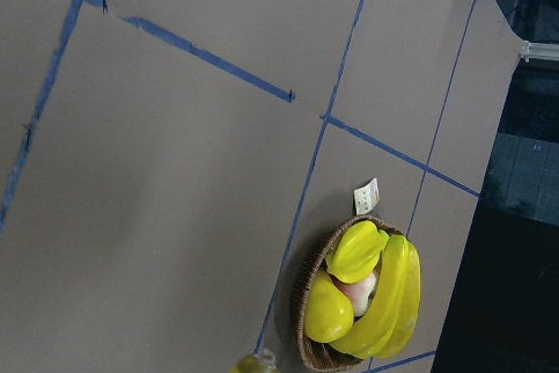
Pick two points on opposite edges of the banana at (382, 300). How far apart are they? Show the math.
Actual span ~ 15.8 cm
Endpoints: (352, 354), (408, 256)
Apparent span = sqrt((408 - 352)**2 + (354 - 256)**2) = 113 px
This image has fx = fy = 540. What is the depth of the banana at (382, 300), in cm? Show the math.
Depth = focal length * actual span / apparent span = 540 * 15.8 / 113 = 75.5 cm
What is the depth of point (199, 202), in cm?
55.2
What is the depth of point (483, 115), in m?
1.241
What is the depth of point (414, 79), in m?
0.909
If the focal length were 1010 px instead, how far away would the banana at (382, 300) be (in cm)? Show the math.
Depth = focal length * actual span / apparent span = 1010 * 15.8 / 113 = 141.2 cm
